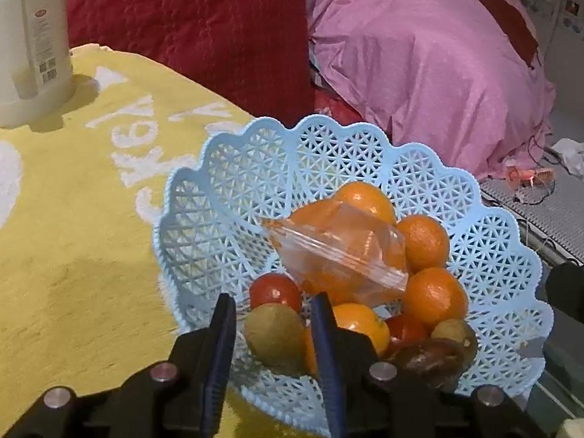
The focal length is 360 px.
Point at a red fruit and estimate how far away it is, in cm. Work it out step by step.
Position in the image: (274, 292)
Opposite edges: (249, 290), (300, 293)
Apparent span = √((300 − 249)² + (293 − 290)²) = 51 px
Physical span ≈ 2.5 cm
Distance from the camera = focal length × physical span ÷ apparent span = 360 × 2.5 ÷ 51 = 17.6 cm
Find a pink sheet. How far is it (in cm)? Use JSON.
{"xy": [427, 61], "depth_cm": 88.7}
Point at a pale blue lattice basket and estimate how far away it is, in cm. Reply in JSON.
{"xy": [218, 189], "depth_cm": 19.9}
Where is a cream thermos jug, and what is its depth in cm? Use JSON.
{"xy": [11, 10], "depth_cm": 20.3}
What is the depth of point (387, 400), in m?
0.068
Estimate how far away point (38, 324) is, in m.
0.159
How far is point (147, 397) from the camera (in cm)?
6.9
